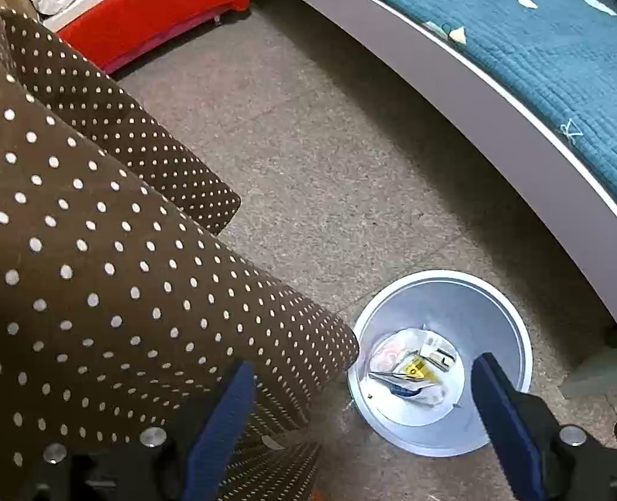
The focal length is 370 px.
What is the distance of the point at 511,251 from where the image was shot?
73.6 cm

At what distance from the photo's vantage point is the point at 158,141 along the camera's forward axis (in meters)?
0.284

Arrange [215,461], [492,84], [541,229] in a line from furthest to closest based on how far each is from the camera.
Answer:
[541,229], [492,84], [215,461]

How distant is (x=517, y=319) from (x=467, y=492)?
1.300 ft

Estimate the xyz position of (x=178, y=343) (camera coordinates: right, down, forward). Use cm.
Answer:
(-4.8, 3.3, 12.7)

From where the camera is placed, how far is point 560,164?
0.384 meters

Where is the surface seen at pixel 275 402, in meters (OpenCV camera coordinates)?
(-0.023, 0.098, 0.226)

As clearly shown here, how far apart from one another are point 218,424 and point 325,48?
1.236 metres

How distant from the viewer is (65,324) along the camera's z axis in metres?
0.085

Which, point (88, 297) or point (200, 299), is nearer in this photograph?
point (88, 297)

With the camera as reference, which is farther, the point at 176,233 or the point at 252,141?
the point at 252,141

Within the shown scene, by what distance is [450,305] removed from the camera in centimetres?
55.5

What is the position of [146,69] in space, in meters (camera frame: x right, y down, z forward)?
(-0.637, -0.685, 1.194)

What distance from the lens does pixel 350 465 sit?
0.609 metres

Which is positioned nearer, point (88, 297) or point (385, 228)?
point (88, 297)

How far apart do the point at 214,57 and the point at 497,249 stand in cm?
109.5

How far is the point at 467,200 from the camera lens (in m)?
0.802

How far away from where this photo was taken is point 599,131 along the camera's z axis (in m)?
0.341

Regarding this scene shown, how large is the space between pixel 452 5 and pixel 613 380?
69.1 centimetres

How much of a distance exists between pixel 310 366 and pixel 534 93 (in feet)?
1.425

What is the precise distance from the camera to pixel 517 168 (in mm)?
472

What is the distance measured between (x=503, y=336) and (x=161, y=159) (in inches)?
19.34

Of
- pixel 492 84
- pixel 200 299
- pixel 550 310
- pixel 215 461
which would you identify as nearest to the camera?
pixel 215 461
